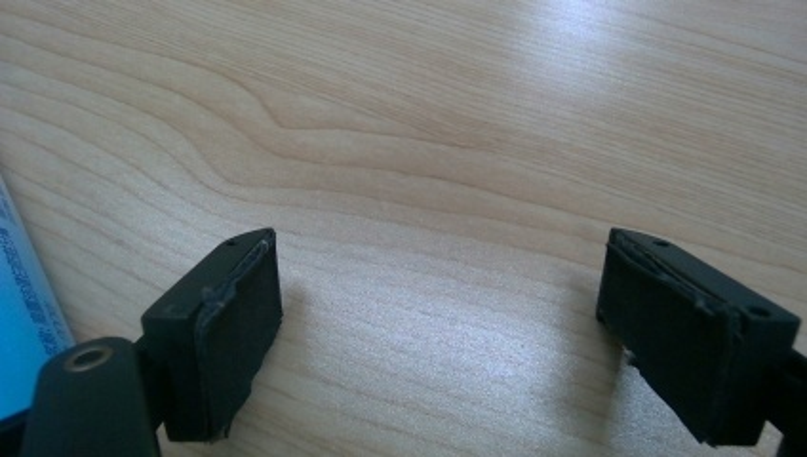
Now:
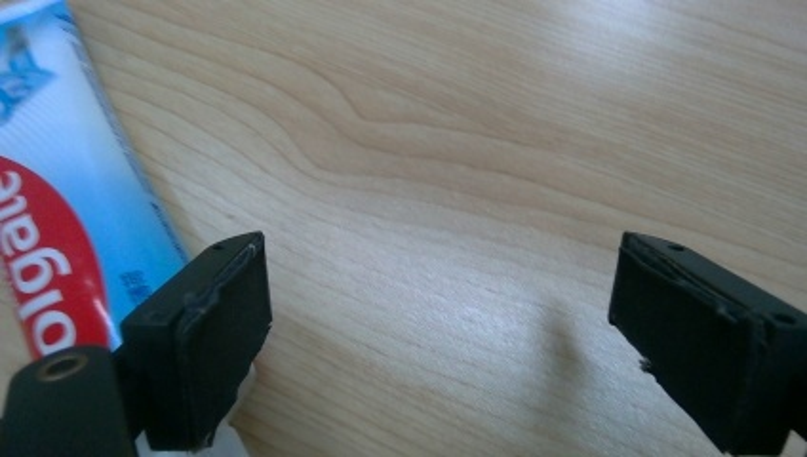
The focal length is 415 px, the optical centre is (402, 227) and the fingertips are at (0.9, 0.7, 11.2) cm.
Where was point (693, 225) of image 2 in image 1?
[650, 226]
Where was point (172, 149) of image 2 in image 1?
[55, 167]
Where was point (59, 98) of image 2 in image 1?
out of view
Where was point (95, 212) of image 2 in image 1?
out of view
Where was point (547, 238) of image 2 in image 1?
[488, 249]
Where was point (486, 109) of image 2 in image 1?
[418, 111]
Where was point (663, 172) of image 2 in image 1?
[614, 170]
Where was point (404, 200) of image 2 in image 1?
[325, 214]
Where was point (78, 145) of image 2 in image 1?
out of view
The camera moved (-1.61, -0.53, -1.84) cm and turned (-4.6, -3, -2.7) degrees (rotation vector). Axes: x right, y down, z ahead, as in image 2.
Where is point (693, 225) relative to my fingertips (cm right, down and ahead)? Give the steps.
Same point in image 1: (650, 226)
Lens distortion: small
With the camera's turn undone = (650, 226) rotated by (4.6, 3, 2.7) degrees = (682, 205)
Parallax in y = 205 - 225 = -20 px
Pixels from centre = 205 - 227 = -22 px
Depth = (focal length * move down - pixels from centre * move ahead) / parallax = (415 * (-0.53) - (-22) * (-1.84)) / (-20) = (-219.95 - 40.48) / (-20) = -260.43 / (-20) = 13.0 cm
Right of the camera = (x - centre x) * depth / focal length = (693 - 402) * 13.0 / 415 = 9.1 cm
Down from the camera = (y - centre y) * depth / focal length = (225 - 227) * 13.0 / 415 = -0.1 cm
Offset = (right, down, depth) - fingertips = (9.1, -0.1, 13.0) - (0.9, 0.7, 11.2) = (8.2, -0.8, 1.8) cm
If I closed now, would that point be between the fingertips? no
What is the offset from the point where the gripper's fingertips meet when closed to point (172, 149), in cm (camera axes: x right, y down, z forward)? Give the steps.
Same point in image 1: (55, 167)
Lens distortion: small
With the camera's turn undone = (55, 167) rotated by (4.6, 3, 2.7) degrees = (89, 120)
Parallax in x = 89 - 172 = -83 px
Pixels from centre = 89 - 402 = -313 px
Depth = (focal length * move right - pixels from centre * move ahead) / parallax = (415 * (-1.61) - (-313) * (-1.84)) / (-83) = (-668.15 - 575.92) / (-83) = -1244.07 / (-83) = 15.0 cm
Right of the camera = (x - centre x) * depth / focal length = (172 - 402) * 15.0 / 415 = -8.3 cm
Down from the camera = (y - centre y) * depth / focal length = (149 - 227) * 15.0 / 415 = -2.8 cm
Offset = (right, down, depth) - fingertips = (-8.3, -2.8, 15.0) - (0.9, 0.7, 11.2) = (-9.2, -3.5, 3.8) cm
If I closed now, would that point be between the fingertips? no
